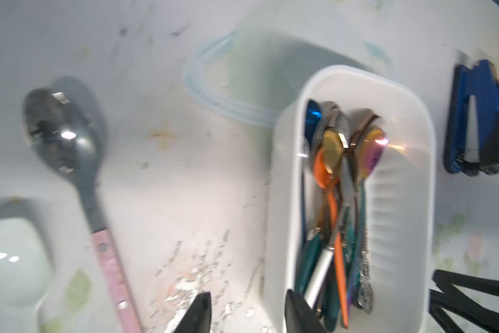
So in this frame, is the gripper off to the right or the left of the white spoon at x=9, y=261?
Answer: Right
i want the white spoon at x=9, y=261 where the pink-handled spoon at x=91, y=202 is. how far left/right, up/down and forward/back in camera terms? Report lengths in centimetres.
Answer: 3.6 centimeters right, 3.3 centimeters up, 2.5 centimeters forward
